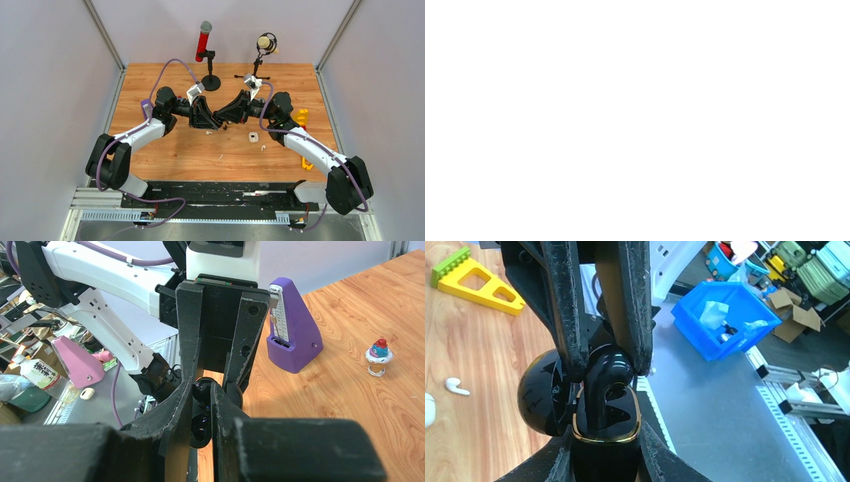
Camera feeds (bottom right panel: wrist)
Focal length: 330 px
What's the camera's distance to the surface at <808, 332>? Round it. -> Around 405 cm.
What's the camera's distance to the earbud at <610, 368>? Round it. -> Around 10 cm.
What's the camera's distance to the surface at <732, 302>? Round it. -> Around 91 cm.
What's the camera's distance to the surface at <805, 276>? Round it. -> Around 391 cm.
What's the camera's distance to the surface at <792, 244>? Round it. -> Around 408 cm.
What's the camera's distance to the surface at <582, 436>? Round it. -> Around 10 cm.
